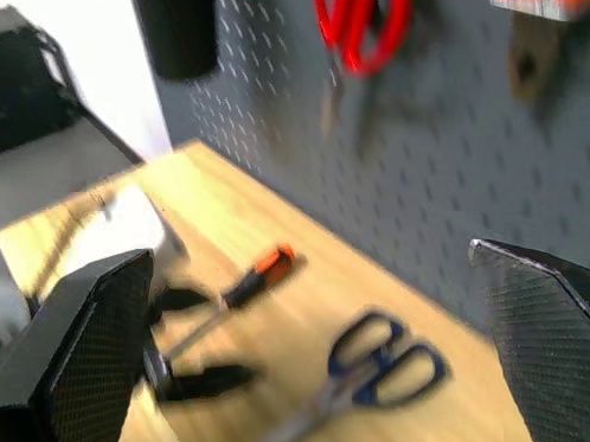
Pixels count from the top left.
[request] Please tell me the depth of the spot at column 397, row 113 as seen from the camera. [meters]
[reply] It's about 0.361 meters away.
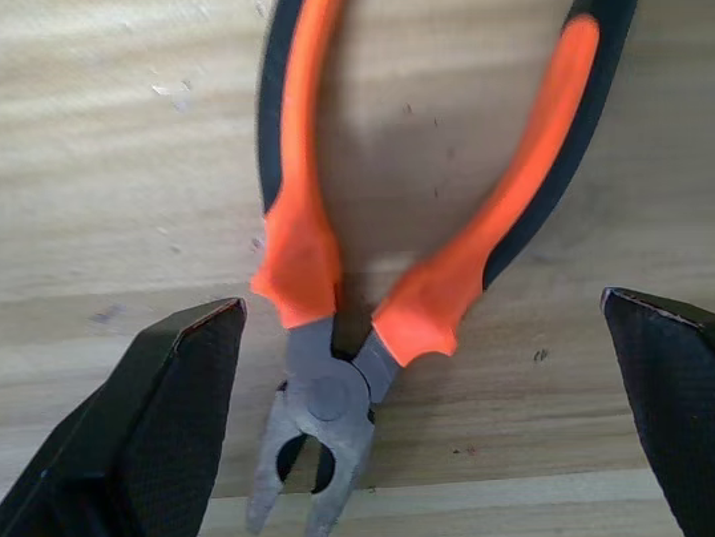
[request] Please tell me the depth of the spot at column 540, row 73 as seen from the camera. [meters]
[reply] It's about 0.120 meters away.
